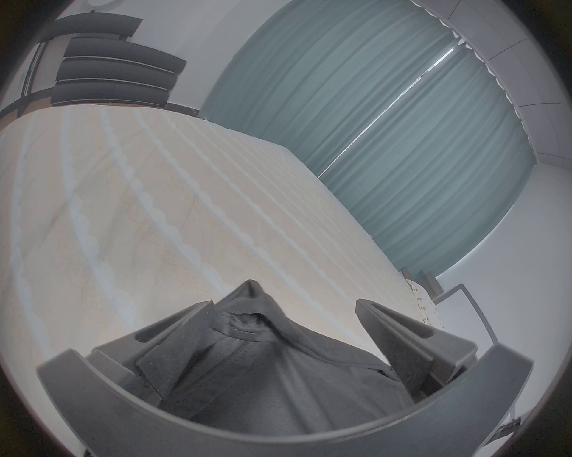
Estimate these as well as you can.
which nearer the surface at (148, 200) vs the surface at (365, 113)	surface at (148, 200)
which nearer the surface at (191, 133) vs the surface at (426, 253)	surface at (191, 133)
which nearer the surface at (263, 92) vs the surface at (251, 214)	surface at (251, 214)
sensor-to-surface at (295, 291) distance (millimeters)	206
